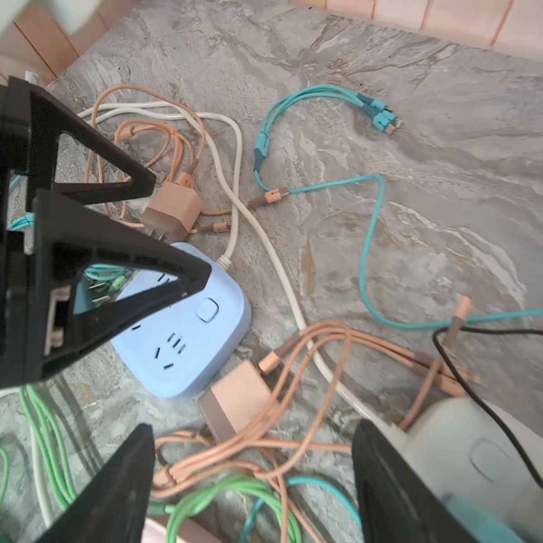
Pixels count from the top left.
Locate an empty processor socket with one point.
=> I don't see any empty processor socket in this image.
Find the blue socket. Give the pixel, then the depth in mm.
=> (190, 338), 222 mm
